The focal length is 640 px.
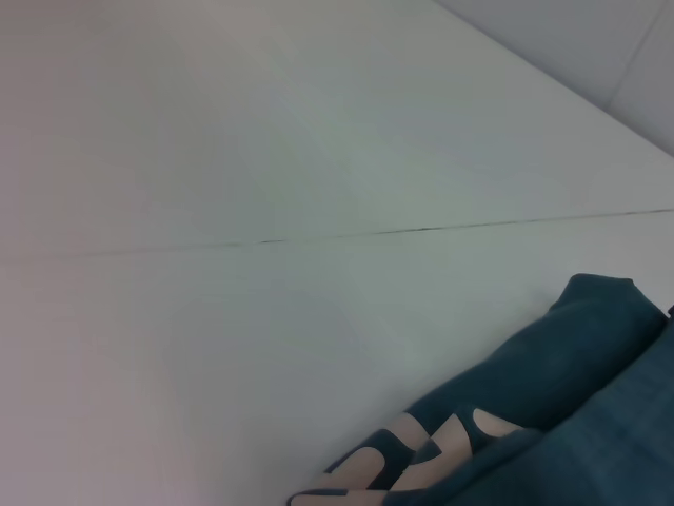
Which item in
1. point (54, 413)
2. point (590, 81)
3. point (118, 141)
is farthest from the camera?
point (590, 81)

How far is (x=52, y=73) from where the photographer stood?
1.382 feet

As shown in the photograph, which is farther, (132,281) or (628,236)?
(628,236)

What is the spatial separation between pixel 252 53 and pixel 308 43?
0.093 m

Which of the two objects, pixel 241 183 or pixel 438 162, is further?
pixel 438 162

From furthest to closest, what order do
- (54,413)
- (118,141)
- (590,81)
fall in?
(590,81) → (118,141) → (54,413)

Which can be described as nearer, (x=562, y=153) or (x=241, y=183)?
(x=241, y=183)

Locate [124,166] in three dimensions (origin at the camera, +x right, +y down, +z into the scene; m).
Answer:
(-0.114, -0.051, 0.359)

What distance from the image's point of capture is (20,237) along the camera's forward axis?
0.940 feet

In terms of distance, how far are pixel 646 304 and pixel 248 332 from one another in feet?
0.609

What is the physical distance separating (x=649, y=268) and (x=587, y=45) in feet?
1.507

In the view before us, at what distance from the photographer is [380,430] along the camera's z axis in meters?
0.252

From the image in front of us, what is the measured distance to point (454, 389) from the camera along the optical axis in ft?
0.847

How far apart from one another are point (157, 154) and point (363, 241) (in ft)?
0.435

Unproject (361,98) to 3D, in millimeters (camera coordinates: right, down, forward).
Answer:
(28, -140, 567)

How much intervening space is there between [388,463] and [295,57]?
1.484 ft

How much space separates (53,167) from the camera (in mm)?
337

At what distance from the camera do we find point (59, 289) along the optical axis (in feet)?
0.880

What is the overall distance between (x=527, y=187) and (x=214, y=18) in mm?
331

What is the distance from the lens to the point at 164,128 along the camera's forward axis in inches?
16.15

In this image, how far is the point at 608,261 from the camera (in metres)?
0.460

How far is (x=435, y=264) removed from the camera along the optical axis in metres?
0.381

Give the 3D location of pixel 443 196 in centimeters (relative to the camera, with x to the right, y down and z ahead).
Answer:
(8.2, -4.4, 46.1)
